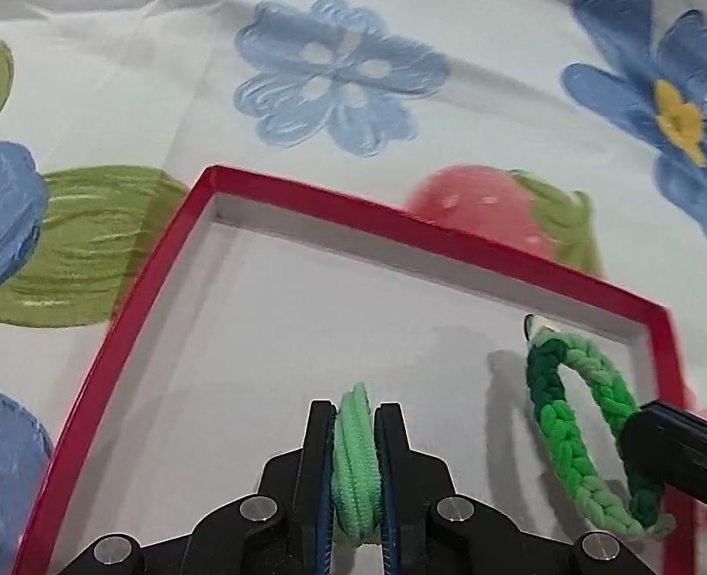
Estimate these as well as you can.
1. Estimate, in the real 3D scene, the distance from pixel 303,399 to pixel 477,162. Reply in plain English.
I'd say 14.4 cm.
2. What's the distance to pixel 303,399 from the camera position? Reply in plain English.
Looks like 15.8 cm.
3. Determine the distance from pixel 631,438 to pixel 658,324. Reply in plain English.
approx 8.7 cm
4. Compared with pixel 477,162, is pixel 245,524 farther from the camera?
No
